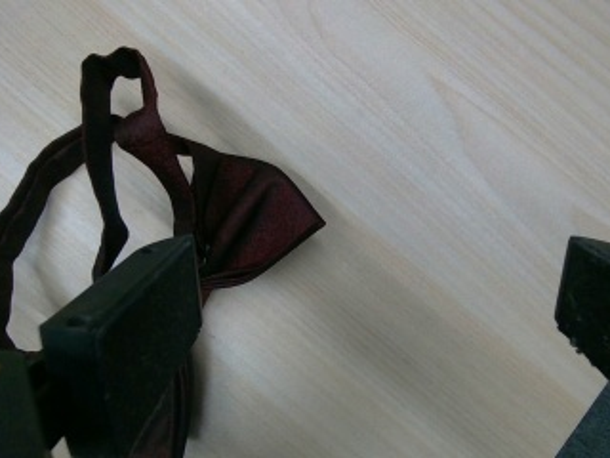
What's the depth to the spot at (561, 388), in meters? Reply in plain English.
From where the picture was taken, the spot at (561, 388) is about 0.173 meters away.

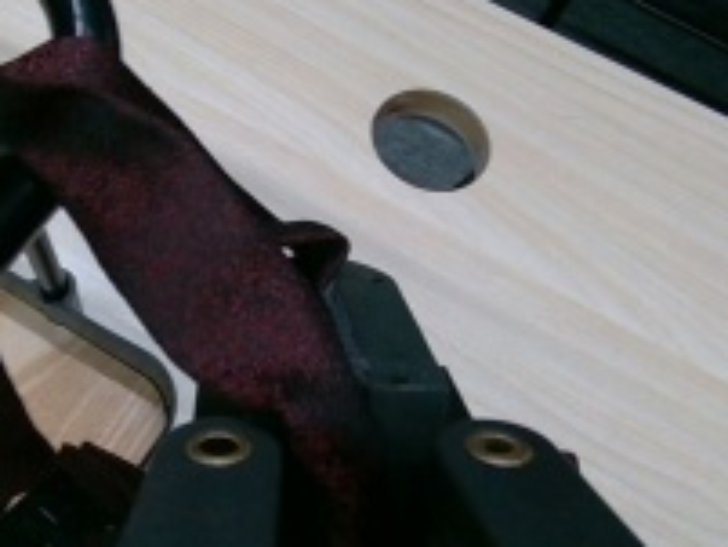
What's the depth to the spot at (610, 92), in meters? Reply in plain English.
From where the picture was taken, the spot at (610, 92) is about 0.358 meters away.

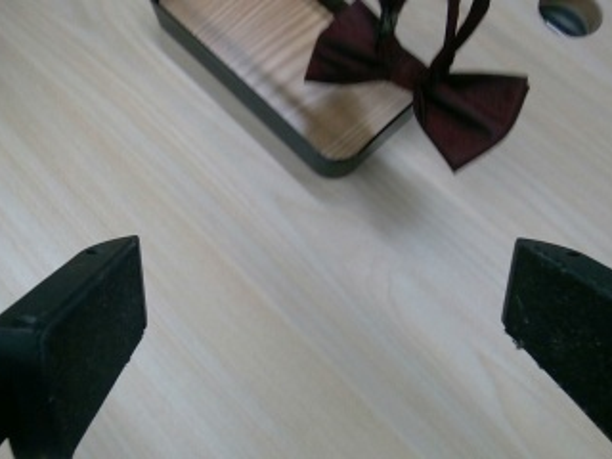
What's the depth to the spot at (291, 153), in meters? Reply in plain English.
From where the picture was taken, the spot at (291, 153) is about 0.286 meters away.

